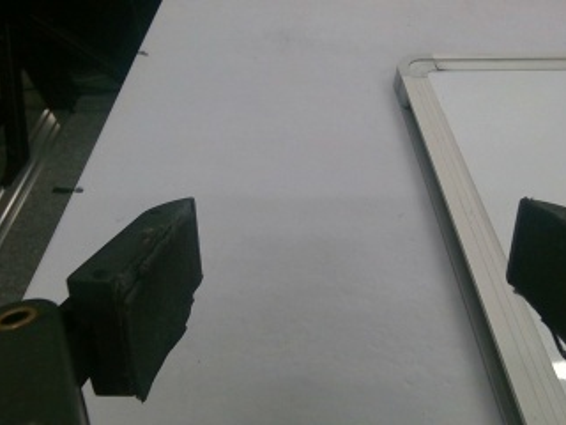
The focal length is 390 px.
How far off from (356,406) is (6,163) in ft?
4.382

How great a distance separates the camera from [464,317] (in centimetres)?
14.2

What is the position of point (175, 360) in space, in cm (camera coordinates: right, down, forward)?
(-3.7, 5.2, 13.8)

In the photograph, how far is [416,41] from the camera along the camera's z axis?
270 mm

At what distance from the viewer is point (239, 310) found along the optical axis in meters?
0.149

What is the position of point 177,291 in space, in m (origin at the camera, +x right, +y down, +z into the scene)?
(-0.023, 0.017, 0.086)

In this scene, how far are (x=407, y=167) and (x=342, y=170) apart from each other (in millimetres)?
34

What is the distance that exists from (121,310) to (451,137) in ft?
0.572

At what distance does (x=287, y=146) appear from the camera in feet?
0.673

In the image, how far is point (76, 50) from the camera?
3.589 feet

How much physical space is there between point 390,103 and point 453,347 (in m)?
0.147

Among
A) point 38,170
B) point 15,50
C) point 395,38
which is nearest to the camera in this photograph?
point 395,38

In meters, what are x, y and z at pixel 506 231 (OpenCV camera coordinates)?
(0.098, 0.008, 0.161)

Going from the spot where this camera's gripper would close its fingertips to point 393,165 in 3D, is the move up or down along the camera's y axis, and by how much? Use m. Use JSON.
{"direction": "up", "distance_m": 0.026}

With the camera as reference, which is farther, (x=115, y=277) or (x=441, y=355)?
(x=441, y=355)

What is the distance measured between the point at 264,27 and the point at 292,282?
0.213 metres

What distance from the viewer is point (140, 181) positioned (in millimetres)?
192

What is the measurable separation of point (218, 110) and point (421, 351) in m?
0.166

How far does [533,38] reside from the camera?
0.270 m

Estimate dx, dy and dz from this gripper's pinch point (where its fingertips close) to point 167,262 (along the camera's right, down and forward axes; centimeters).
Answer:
(-4.3, 0.8, -2.9)

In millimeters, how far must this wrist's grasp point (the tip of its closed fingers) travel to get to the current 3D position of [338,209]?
68

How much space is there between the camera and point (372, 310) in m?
0.146

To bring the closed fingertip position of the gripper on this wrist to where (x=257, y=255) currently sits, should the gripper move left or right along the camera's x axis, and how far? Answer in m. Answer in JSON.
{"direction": "left", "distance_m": 0.030}

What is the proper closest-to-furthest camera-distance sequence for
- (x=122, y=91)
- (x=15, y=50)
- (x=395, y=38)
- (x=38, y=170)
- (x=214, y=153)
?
(x=214, y=153), (x=122, y=91), (x=395, y=38), (x=15, y=50), (x=38, y=170)

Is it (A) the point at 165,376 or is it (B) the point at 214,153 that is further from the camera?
(B) the point at 214,153

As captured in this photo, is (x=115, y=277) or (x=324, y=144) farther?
(x=324, y=144)

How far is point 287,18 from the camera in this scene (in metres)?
0.295
